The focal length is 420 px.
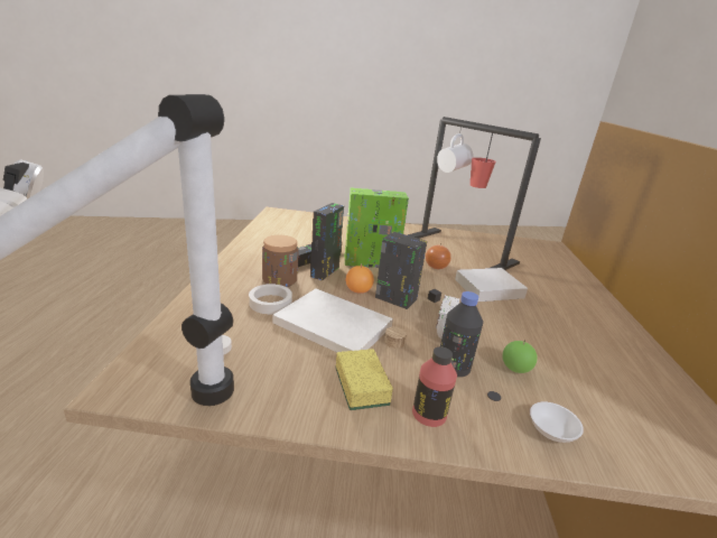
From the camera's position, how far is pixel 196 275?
588mm

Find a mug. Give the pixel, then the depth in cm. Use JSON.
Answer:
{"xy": [455, 156], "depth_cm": 127.0}

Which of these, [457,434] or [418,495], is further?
[418,495]

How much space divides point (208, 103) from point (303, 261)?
2.246 feet

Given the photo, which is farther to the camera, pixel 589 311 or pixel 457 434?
pixel 589 311

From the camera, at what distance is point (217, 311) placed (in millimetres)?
628

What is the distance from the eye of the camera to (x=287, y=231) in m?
1.401

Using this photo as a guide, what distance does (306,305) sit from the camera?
94.4 centimetres

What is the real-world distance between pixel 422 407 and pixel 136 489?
1.152 meters

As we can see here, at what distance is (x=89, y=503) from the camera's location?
128.1cm

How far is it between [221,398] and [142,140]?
1.327 feet

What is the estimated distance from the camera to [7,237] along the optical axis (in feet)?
1.603

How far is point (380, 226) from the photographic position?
115.6 cm

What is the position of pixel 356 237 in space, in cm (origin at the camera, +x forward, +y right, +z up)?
(116.6, -0.5, 8.9)

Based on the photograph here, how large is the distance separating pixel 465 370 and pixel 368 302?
1.026 feet

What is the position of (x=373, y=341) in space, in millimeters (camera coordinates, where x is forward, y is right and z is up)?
(866, 31, -149)

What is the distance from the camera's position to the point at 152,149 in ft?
1.641

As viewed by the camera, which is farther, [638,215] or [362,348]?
[638,215]

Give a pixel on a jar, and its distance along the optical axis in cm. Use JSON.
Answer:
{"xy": [280, 260], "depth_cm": 101.2}

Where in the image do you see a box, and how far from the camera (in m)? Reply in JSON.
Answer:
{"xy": [372, 223], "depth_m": 1.151}
